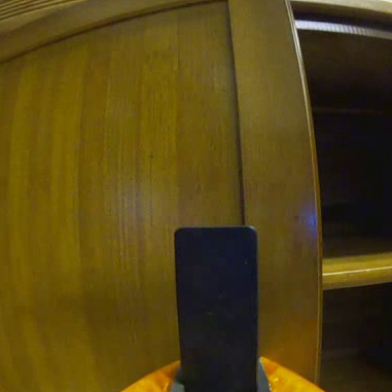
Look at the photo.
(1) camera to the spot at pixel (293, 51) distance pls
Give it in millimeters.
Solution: 169 mm from the camera.
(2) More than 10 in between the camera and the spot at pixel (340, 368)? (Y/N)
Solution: Y.
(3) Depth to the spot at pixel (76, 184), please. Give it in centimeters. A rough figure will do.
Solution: About 20 cm.
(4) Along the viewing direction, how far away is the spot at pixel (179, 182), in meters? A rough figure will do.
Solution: It's about 0.19 m away.
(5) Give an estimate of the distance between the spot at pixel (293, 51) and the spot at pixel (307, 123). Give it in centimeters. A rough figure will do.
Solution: 5 cm or so.
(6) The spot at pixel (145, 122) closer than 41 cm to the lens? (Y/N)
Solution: Y.
